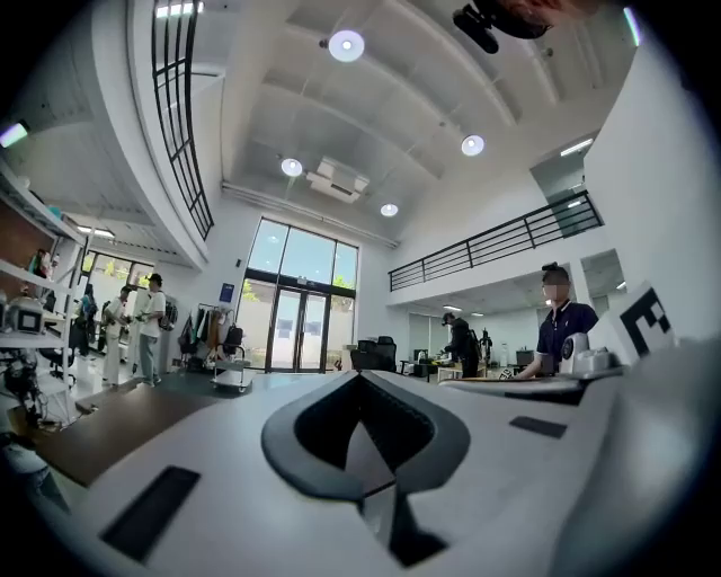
Is the point at (420,194) or the point at (259,256) the nearer one? Reply in plain English.
Closer: the point at (259,256)

Is the point at (336,260) or the point at (379,366) the nearer one? Reply in plain English.
Closer: the point at (379,366)

Is the point at (313,265) or the point at (444,338) the nearer one? Reply in plain English.
Closer: the point at (313,265)

